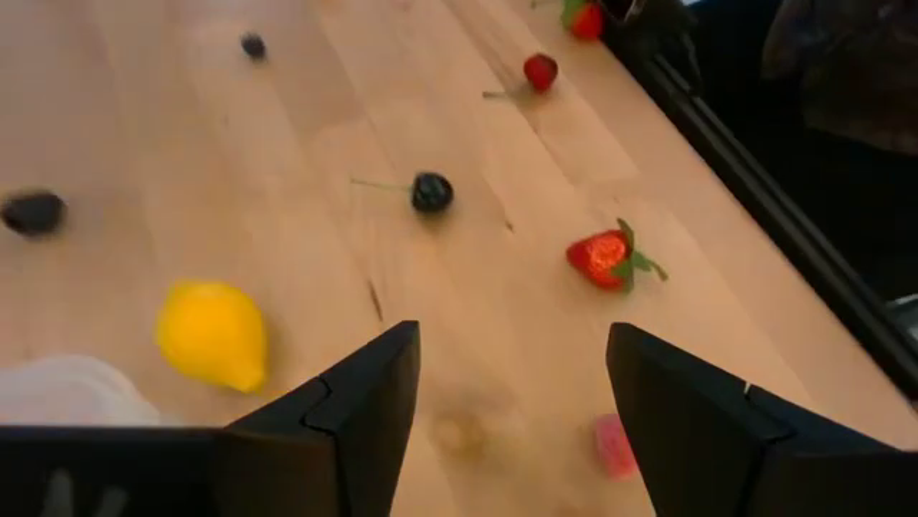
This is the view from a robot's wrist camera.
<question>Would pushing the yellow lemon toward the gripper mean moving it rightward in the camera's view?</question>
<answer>yes</answer>
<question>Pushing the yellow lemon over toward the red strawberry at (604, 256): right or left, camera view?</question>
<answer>right</answer>
